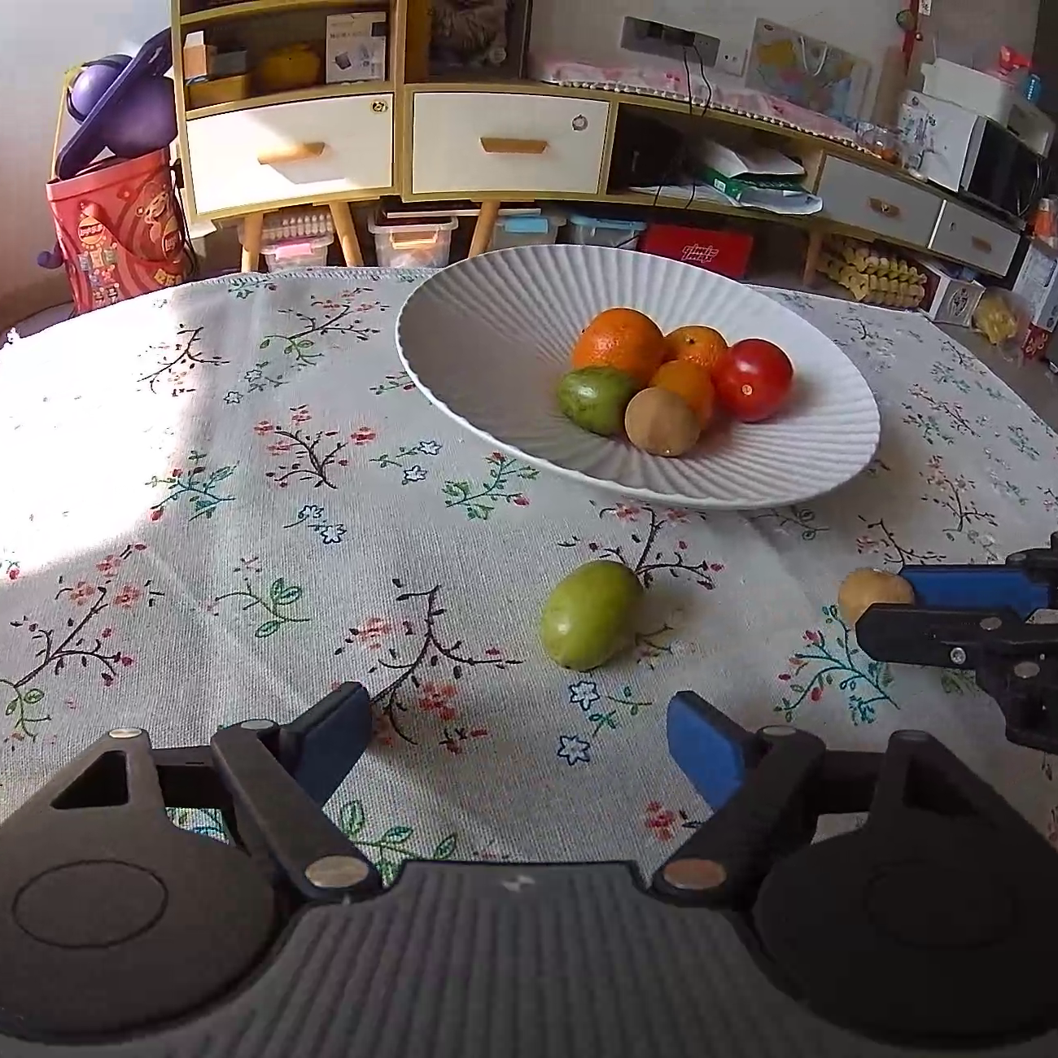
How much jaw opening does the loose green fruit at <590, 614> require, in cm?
about 3.4 cm
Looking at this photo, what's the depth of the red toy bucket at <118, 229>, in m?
about 0.788 m
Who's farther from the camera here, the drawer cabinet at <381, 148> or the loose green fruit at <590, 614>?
the drawer cabinet
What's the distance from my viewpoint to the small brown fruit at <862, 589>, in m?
about 0.169 m
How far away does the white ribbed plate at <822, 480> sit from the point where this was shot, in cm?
about 19.0 cm
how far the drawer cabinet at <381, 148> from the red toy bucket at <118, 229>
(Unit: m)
about 0.496 m
